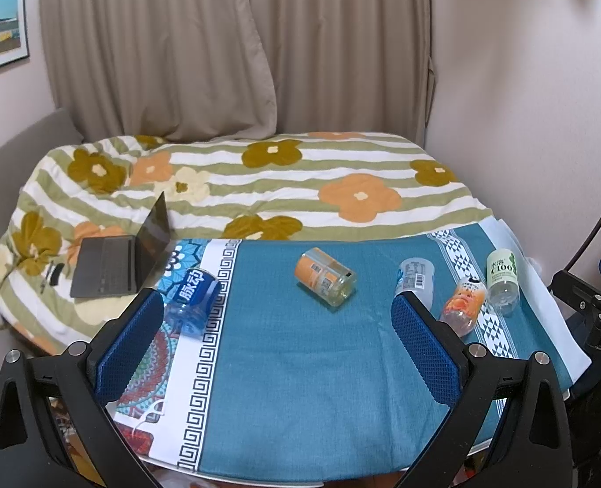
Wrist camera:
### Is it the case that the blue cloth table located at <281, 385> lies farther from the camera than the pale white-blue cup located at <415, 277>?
no

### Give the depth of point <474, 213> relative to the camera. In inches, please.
about 30.0 inches

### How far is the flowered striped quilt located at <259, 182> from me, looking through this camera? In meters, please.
about 0.980 meters

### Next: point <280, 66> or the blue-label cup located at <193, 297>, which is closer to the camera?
the blue-label cup located at <193, 297>

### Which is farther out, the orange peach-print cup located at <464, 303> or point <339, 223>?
point <339, 223>

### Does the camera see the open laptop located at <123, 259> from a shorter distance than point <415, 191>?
yes

